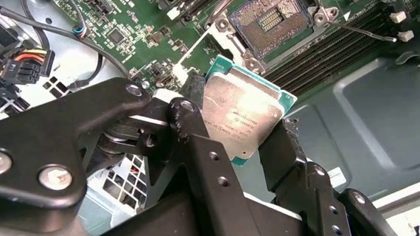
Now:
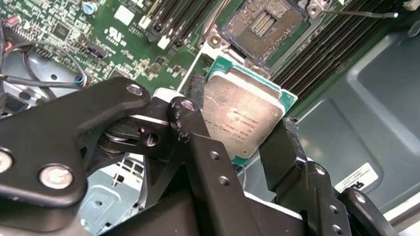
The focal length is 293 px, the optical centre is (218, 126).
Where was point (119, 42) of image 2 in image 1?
[127, 2]
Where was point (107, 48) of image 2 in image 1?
[113, 5]
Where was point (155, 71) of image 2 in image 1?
[156, 40]
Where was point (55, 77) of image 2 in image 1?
[50, 22]
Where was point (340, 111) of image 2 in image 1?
[321, 118]
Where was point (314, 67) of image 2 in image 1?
[306, 72]
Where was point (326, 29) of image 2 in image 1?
[326, 39]
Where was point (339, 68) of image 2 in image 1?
[328, 78]
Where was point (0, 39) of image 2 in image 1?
out of view
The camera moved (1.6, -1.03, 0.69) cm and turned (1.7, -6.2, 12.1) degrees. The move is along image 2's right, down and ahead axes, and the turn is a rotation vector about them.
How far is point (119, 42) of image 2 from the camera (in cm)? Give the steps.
Match in image 1: (127, 2)
Lens distortion: small
Corrected for the turn = (127, 2) rotated by (-1.7, 6.2, -12.1) degrees = (140, 33)
Parallax in x = 140 - 119 = 21 px
Pixels from centre = 140 - 218 = -78 px
Depth = (focal length * move right - pixels from centre * move ahead) / parallax = (293 * 1.6 - (-78) * 0.69) / 21 = (468.8 - (-53.82)) / 21 = 522.62 / 21 = 24.9 cm
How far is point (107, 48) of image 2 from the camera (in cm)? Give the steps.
Match in image 1: (113, 5)
Lens distortion: small
Corrected for the turn = (113, 5) rotated by (-1.7, 6.2, -12.1) degrees = (127, 39)
Parallax in x = 127 - 107 = 20 px
Pixels from centre = 127 - 218 = -91 px
Depth = (focal length * move right - pixels from centre * move ahead) / parallax = (293 * 1.6 - (-91) * 0.69) / 20 = (468.8 - (-62.79)) / 20 = 531.59 / 20 = 26.6 cm
